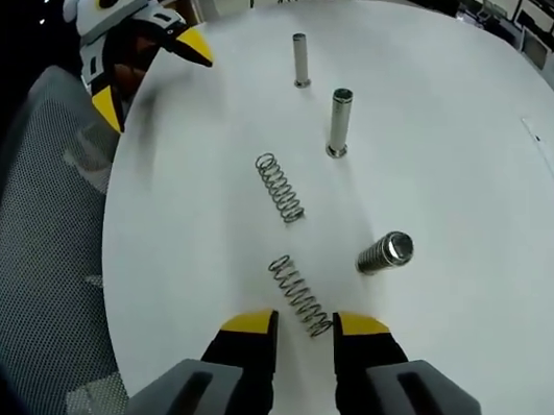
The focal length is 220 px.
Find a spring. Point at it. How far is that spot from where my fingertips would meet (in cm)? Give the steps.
Where the fingertips would meet: at (306, 317), depth ≈ 12.5 cm
Spring: at (385, 253), depth ≈ 8.6 cm
Ahead = object depth - fingertip depth = 8.6 - 12.5 = -3.9 cm
Right of the fingertips ≈ 3.1 cm
Down from the fingertips ≈ -4.6 cm
Total distance = √(ahead² + right² + down²) = √((-3.9)² + 3.1² + (-4.6)²) = 6.8 cm
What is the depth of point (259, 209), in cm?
15.3
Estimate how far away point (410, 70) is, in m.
0.207
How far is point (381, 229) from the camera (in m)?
0.143
